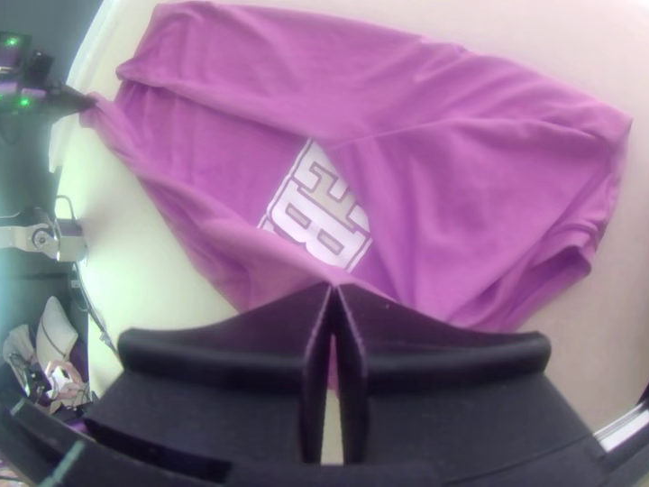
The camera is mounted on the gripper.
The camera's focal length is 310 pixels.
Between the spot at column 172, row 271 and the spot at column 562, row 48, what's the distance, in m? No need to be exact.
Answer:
Roughly 0.44 m.
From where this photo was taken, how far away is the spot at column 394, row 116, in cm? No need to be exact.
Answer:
The depth is 20 cm.
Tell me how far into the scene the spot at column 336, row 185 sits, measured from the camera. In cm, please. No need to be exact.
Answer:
23 cm or so.
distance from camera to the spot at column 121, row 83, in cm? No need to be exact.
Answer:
39 cm or so.
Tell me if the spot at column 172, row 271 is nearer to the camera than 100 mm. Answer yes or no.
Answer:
no
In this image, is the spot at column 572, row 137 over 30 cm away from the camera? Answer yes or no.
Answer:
no
